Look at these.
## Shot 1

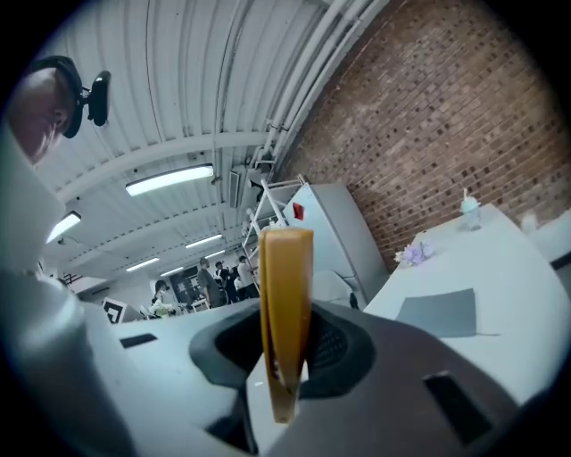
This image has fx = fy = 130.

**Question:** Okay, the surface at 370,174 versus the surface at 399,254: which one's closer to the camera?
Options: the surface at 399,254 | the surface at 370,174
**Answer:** the surface at 399,254

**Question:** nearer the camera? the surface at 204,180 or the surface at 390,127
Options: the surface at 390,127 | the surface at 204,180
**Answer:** the surface at 390,127

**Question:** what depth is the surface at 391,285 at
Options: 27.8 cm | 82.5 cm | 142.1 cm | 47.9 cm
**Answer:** 47.9 cm

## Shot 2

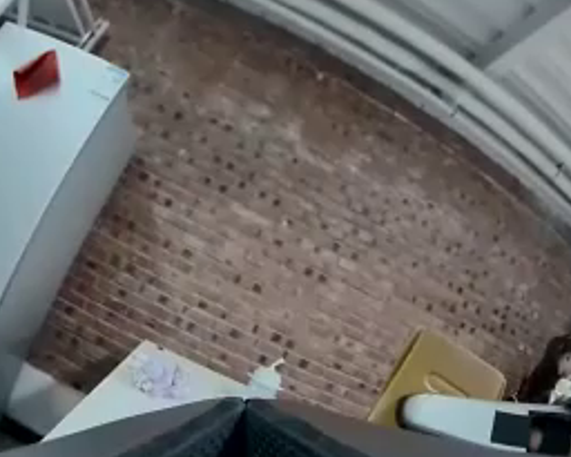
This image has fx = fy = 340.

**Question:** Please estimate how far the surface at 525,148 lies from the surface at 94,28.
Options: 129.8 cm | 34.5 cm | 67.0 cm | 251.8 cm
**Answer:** 251.8 cm

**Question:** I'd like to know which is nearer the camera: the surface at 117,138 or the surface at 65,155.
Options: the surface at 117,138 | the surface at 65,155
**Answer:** the surface at 65,155

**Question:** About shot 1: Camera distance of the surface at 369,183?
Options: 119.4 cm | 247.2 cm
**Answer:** 119.4 cm

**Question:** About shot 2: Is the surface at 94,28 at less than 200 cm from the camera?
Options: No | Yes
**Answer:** Yes

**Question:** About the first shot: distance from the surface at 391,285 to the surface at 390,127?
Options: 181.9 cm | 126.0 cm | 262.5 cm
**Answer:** 126.0 cm

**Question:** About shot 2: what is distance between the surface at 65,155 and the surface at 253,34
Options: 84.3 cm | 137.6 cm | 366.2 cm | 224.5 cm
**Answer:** 137.6 cm

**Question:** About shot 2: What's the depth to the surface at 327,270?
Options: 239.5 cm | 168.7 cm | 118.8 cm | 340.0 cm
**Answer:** 168.7 cm

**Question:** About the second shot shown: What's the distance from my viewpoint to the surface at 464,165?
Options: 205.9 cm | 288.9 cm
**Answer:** 205.9 cm

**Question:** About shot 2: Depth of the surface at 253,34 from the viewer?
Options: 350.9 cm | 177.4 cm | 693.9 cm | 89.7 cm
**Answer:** 177.4 cm

